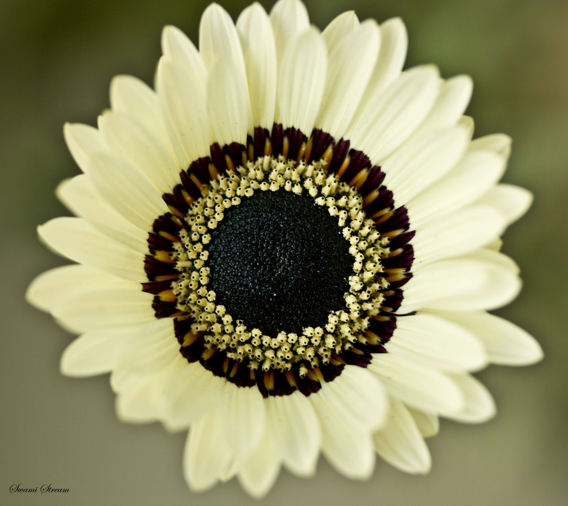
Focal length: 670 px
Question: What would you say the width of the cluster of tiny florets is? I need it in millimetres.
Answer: 32 millimeters

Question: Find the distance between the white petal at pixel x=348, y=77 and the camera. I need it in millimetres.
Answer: 102 millimeters

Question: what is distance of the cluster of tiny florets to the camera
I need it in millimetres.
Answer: 104 millimeters

